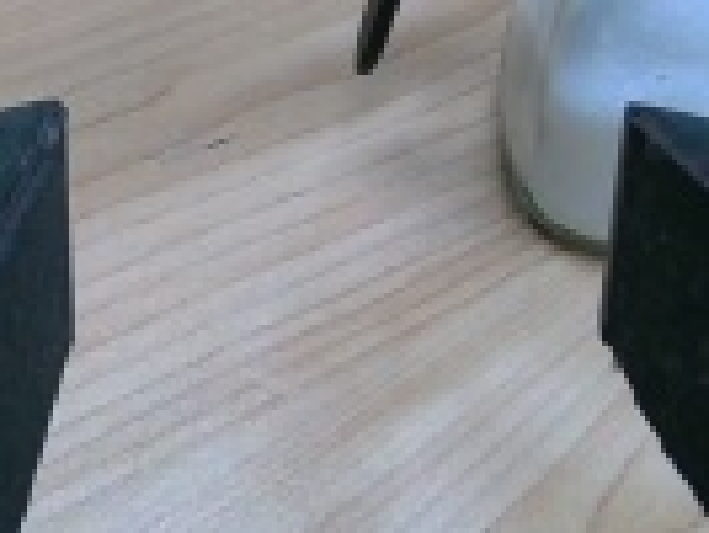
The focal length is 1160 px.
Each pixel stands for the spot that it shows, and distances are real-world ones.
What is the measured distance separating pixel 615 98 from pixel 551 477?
0.217ft

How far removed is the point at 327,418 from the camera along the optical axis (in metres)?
0.188

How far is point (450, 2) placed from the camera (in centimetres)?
29.2

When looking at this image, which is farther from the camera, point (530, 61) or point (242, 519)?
point (530, 61)

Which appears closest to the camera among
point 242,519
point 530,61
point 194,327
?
point 242,519

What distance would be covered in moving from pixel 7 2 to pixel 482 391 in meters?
0.149

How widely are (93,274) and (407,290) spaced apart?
0.185 feet

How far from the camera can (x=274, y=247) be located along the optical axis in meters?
0.215

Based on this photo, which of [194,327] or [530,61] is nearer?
[194,327]

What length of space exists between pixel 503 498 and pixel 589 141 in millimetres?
67

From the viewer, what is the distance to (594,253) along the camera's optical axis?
22.7cm

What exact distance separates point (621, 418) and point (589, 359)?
13mm

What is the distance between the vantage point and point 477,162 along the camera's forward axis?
0.797ft

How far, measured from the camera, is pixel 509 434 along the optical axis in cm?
19.1

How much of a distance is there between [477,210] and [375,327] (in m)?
0.040

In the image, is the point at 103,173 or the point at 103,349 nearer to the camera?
the point at 103,349

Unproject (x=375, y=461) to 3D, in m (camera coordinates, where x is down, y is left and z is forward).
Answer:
(0.029, -0.003, 0.184)

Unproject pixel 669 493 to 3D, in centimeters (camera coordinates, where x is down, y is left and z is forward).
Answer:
(3.4, -4.7, 18.7)

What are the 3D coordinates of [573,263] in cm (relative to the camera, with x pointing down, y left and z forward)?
(-0.1, -4.0, 22.4)

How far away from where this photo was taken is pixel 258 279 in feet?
0.684

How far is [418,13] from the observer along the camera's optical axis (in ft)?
0.936

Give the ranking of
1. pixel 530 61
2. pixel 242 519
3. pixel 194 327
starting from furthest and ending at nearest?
pixel 530 61, pixel 194 327, pixel 242 519

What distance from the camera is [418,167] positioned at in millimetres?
239
